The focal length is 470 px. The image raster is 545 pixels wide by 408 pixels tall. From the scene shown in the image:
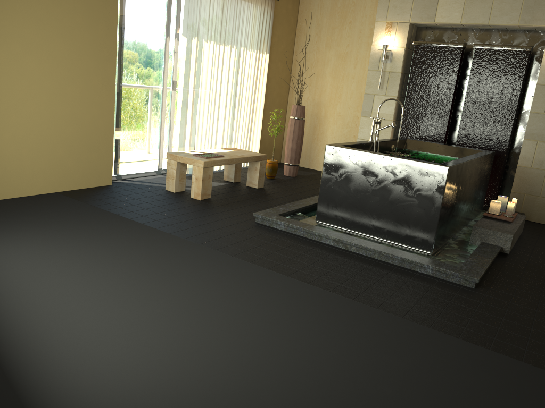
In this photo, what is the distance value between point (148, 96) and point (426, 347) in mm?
4107

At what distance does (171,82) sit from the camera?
5589mm

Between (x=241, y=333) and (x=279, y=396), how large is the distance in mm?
489

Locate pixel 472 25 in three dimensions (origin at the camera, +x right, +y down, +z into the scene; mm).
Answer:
(2382, -2043, 5625)

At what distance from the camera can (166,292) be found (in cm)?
267

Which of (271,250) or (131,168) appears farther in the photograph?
(131,168)

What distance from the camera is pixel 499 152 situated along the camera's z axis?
5.58 m

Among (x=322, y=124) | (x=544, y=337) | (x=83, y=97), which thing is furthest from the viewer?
(x=322, y=124)

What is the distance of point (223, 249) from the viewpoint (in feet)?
11.3

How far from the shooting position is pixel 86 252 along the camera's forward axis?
3.12 metres

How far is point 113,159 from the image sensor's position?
16.8 feet

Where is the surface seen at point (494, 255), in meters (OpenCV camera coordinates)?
(1.78, 0.47, 3.78)

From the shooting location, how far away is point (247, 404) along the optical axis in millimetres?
1826

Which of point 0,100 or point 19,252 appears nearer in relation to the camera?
point 19,252

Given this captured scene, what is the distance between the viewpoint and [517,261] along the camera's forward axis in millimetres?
3947

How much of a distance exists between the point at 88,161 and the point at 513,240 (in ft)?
13.2

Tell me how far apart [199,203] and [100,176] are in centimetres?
108

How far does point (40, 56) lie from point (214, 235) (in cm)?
217

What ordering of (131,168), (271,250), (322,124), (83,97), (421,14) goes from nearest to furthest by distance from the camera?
(271,250) < (83,97) < (131,168) < (421,14) < (322,124)

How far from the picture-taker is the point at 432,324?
265 cm

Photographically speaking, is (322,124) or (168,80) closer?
(168,80)

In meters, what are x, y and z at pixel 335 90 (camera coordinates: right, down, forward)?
(0.92, -1.57, 6.96)

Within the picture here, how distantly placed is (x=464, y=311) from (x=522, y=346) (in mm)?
400
